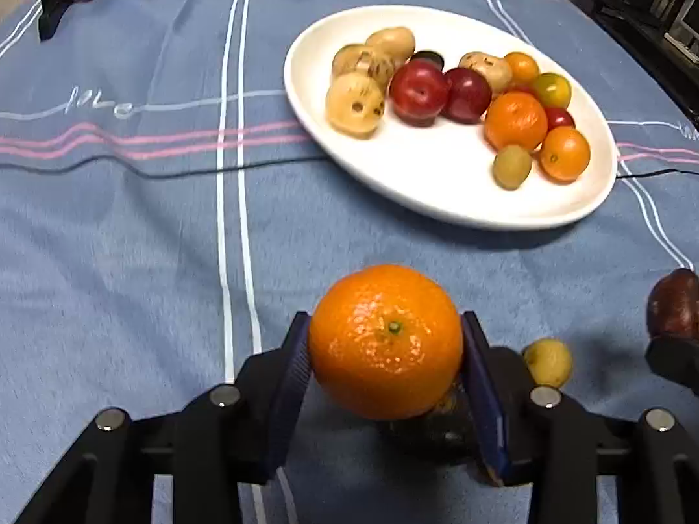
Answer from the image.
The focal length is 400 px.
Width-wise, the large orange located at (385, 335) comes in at 4 centimeters.
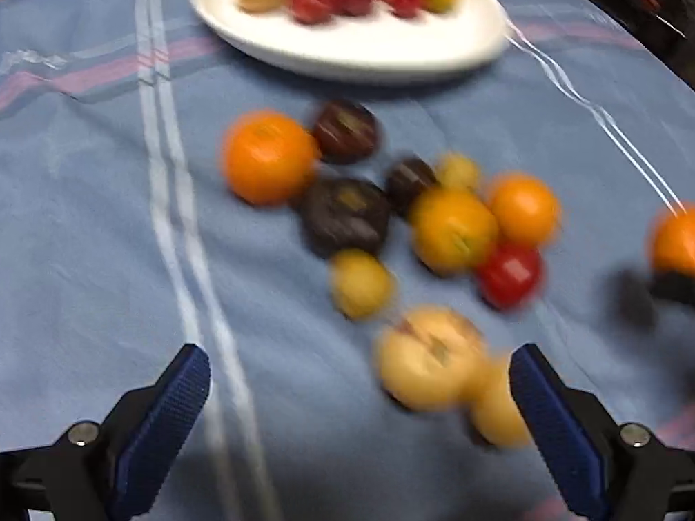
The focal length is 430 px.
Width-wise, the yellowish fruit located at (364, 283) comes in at 3 centimeters.
